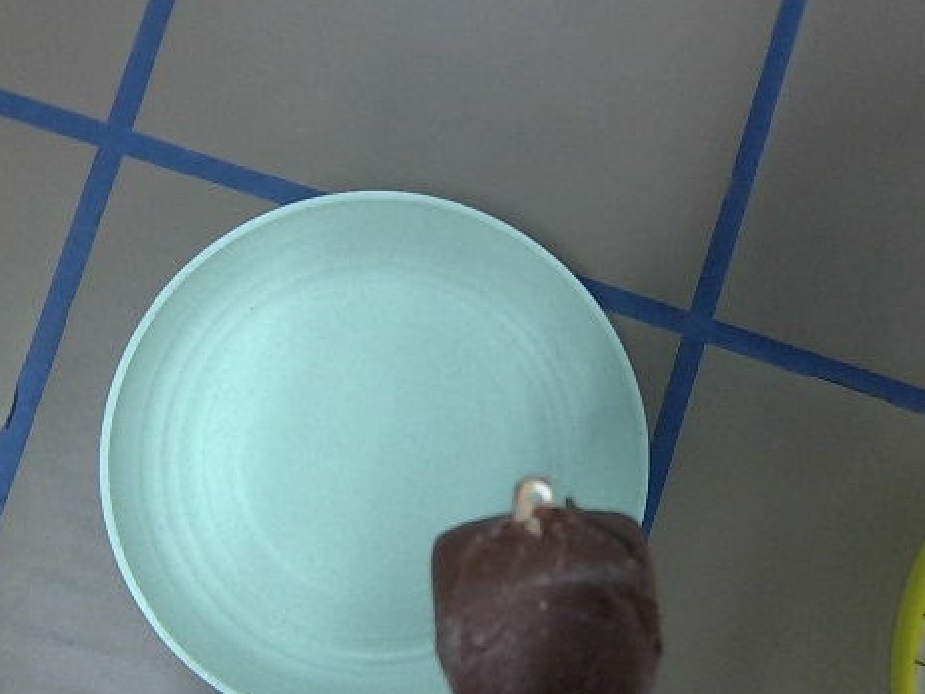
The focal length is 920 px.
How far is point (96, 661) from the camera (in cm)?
35.2
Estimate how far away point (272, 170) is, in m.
0.361
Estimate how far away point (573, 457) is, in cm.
36.0
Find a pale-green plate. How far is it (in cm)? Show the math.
Position in the image: (343, 387)
Endpoints: (179, 655), (538, 245)
Span in the image = √((538 − 179)² + (655 − 245)²) = 545 px
True span ≈ 19.8 cm
Distance = focal length × true span / span in the image = 920 × 19.8 / 545 = 33.4 cm
